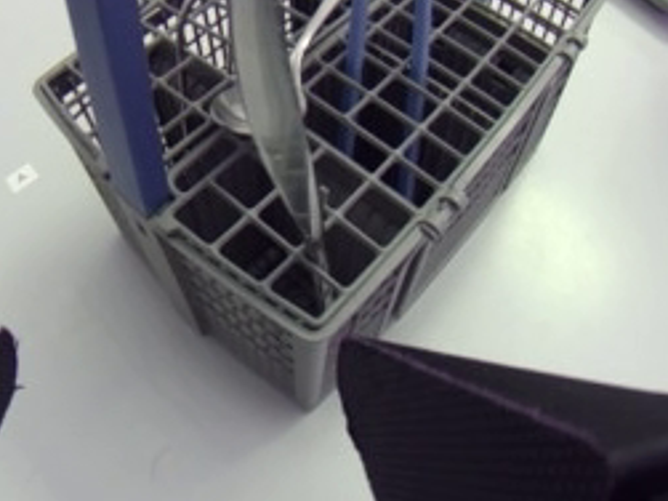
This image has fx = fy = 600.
<question>Between the basket at [275, 291] and pixel [613, 59], what's the distance, in cm?</question>
<answer>33.7 centimeters or so.</answer>
<question>What's the depth to pixel [514, 81], in cm?</question>
<answer>It's about 20.9 centimeters away.</answer>
<question>Tell me if pixel [613, 59] is farther away than the basket at [275, 291].</question>
<answer>yes</answer>
<question>From the camera, how far is pixel [171, 390], in cm?</question>
<answer>Roughly 27.4 centimeters.</answer>
<question>Does pixel [392, 425] or pixel [99, 331] sit farther from the camera?</question>
<answer>My answer is pixel [99, 331].</answer>
